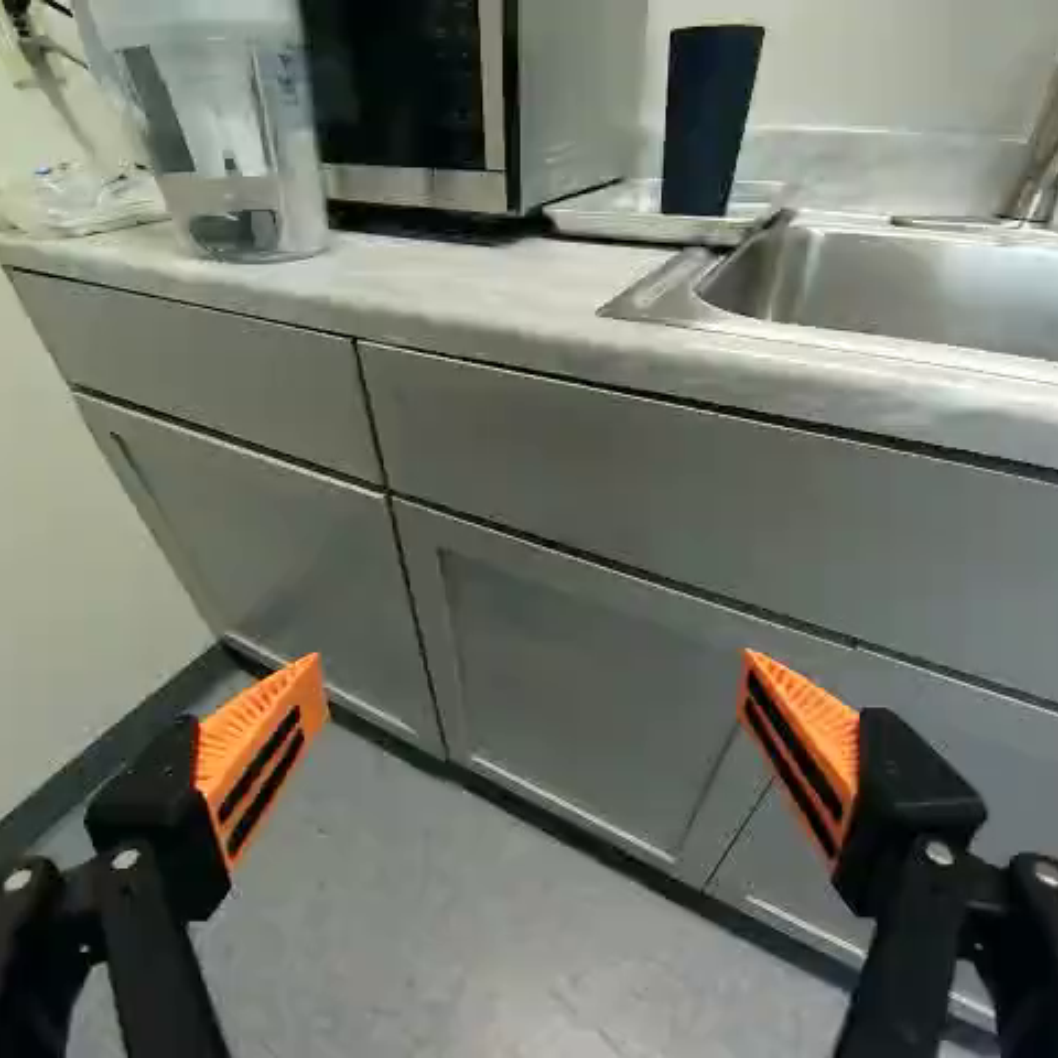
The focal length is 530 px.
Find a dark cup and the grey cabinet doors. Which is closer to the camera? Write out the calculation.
Dark cup: at (710, 115), depth ~ 50.7 cm
Grey cabinet doors: at (574, 664), depth ~ 59.5 cm
Comparison: 50.7 < 59.5
Closer: dark cup
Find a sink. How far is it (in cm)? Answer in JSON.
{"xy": [948, 289], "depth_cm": 60.3}
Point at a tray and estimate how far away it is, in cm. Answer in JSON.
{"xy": [629, 214], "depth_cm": 53.2}
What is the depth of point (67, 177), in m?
0.732
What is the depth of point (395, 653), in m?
0.783
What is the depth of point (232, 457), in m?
0.658
